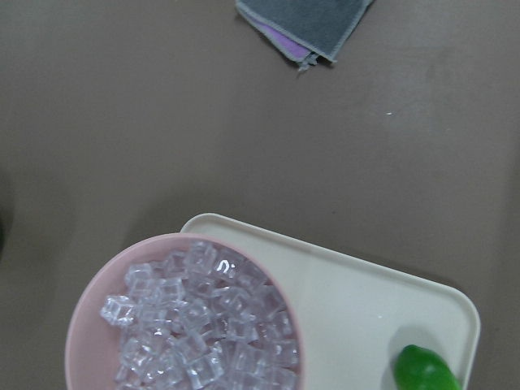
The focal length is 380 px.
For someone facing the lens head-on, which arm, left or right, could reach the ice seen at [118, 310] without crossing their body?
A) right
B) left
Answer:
A)
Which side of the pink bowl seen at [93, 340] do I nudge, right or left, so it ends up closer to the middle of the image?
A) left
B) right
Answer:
A)
